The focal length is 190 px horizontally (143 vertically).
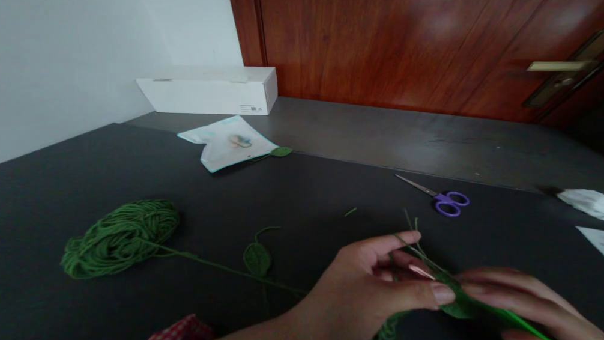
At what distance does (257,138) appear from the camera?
0.451 m

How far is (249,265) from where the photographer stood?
0.797 ft

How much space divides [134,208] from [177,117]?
419 millimetres

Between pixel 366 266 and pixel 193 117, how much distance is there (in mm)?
620

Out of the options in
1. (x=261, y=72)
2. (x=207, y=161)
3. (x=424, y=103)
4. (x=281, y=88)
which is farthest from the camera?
(x=281, y=88)

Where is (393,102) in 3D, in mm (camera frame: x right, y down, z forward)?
(325, -319, 628)

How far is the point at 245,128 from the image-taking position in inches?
17.93

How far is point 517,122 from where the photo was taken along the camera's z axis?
568 millimetres

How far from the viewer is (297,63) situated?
605mm

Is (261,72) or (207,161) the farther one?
(261,72)

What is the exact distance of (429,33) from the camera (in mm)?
441

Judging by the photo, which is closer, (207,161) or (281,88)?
(207,161)

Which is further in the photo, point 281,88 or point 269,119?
point 281,88

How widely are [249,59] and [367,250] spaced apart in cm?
79.2

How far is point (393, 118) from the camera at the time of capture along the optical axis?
23.31 inches

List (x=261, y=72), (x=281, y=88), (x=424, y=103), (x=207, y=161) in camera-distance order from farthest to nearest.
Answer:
(x=281, y=88) → (x=424, y=103) → (x=261, y=72) → (x=207, y=161)

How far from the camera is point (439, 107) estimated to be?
60.5 centimetres

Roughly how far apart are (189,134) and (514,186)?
650mm

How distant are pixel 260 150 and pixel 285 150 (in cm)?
5.4

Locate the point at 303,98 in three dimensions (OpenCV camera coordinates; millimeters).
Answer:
(5, -383, 723)

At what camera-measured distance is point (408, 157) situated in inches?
16.10

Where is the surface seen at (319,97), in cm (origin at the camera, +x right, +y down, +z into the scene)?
(6.7, -37.7, 69.5)

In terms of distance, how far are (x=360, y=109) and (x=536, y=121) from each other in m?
0.544
